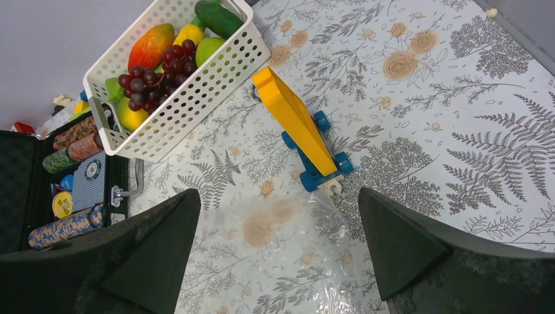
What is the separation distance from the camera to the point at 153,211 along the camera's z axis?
10.7cm

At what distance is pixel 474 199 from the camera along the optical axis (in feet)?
0.943

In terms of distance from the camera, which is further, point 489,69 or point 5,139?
point 5,139

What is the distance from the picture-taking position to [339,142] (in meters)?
0.363

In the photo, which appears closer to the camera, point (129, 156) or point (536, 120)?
point (536, 120)

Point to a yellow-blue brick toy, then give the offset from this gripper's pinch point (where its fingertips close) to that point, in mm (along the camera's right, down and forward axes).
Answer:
(301, 130), offset (19, -44, 94)

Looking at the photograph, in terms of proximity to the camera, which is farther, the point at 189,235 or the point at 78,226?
the point at 78,226

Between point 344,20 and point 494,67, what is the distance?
0.203m

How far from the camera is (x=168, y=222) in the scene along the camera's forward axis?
11.0cm

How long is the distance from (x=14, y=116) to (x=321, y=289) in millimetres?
790

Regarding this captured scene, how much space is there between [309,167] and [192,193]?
206mm

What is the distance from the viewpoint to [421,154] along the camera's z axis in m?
0.319

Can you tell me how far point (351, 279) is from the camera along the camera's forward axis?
313 mm

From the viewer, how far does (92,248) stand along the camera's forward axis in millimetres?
72

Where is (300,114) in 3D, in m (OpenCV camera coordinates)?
(0.017, -0.039, 0.242)

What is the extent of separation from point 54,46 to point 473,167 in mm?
738

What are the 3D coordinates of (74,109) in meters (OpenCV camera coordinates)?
(-0.438, -0.108, 0.597)

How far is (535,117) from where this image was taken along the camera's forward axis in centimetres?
28.5
